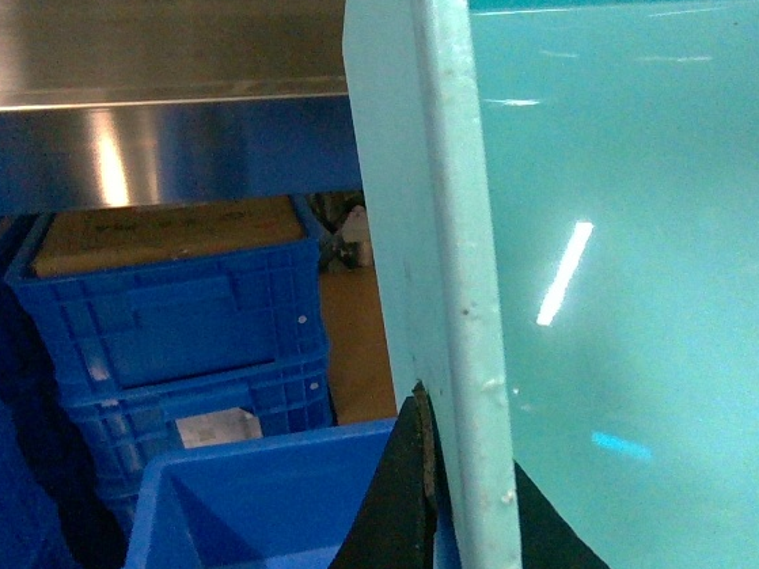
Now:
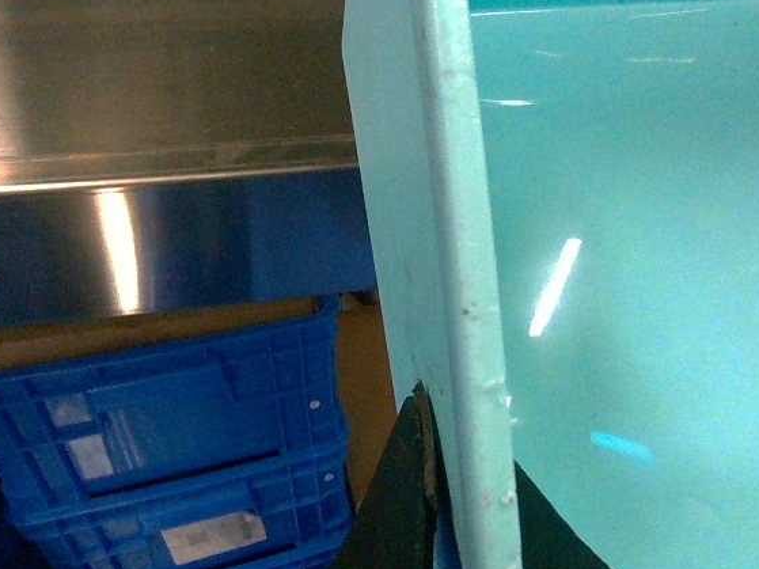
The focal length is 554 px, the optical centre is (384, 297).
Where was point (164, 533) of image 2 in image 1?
[179, 423]
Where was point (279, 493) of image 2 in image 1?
[273, 395]
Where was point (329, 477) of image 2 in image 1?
[314, 386]
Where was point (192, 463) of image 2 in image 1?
[203, 364]
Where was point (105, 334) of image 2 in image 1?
[138, 252]
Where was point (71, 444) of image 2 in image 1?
[111, 339]
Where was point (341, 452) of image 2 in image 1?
[324, 362]
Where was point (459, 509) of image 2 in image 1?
on the gripper
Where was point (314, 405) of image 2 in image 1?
[301, 319]
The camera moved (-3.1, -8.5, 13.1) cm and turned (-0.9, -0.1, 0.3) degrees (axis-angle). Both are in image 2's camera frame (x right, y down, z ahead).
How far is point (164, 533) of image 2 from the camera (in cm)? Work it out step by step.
In image 1: (179, 423)
Lens distortion: small
Corrected for the turn = (179, 423) rotated by (0.9, 0.1, -0.3) degrees = (181, 415)
Shift in y = 415 - 533 = -118 px
Pixels from centre = 415 - 297 = 118 px
Depth = (focal length * move down - pixels from centre * move ahead) / shift = (554 * (-8.5) - 118 * 13.1) / (-118) = (-4709 - 1545.8) / (-118) = -6254.8 / (-118) = 53.0 cm
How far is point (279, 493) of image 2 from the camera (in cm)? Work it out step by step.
In image 1: (273, 395)
Lens distortion: small
Corrected for the turn = (273, 395) rotated by (0.9, 0.1, -0.3) degrees = (275, 387)
Shift in y = 387 - 493 = -106 px
Pixels from centre = 387 - 297 = 90 px
Depth = (focal length * move down - pixels from centre * move ahead) / shift = (554 * (-8.5) - 90 * 13.1) / (-106) = (-4709 - 1179) / (-106) = -5888 / (-106) = 55.5 cm
